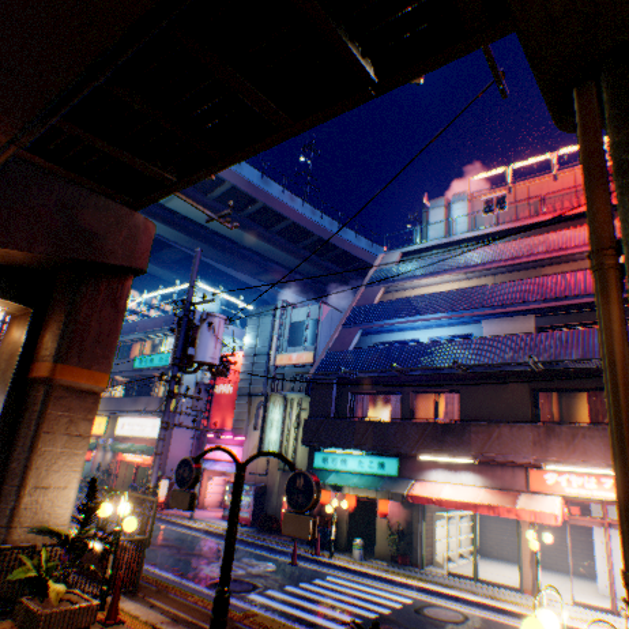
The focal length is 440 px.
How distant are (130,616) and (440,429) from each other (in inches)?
451

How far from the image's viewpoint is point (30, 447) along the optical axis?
9.51 m

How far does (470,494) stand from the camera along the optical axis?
615 inches

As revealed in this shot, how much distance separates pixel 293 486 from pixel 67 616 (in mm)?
5254

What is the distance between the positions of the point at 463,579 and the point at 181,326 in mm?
13465

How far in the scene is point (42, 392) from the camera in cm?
988

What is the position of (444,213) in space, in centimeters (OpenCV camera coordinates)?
(814, -629, 2721)

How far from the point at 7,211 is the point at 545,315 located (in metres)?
18.6

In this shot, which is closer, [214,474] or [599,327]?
[599,327]

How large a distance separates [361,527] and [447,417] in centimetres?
788

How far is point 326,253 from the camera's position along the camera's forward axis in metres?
46.5

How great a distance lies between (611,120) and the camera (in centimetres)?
410

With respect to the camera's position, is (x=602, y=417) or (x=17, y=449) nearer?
(x=17, y=449)

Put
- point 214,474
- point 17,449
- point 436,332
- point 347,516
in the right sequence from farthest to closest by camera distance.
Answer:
point 214,474
point 436,332
point 347,516
point 17,449

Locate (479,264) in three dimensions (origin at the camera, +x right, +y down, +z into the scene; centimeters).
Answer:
(836, -248, 2194)

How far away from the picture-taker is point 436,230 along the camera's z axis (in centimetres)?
2700

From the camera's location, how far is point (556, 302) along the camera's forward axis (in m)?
17.2

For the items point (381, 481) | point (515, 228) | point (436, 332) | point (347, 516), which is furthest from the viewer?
point (515, 228)

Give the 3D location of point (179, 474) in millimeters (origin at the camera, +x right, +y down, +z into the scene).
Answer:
(-2394, 2846, 7698)

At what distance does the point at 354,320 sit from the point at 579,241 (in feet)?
36.3

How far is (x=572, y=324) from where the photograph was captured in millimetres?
17621

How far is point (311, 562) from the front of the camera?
1667cm

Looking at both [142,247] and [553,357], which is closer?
[142,247]
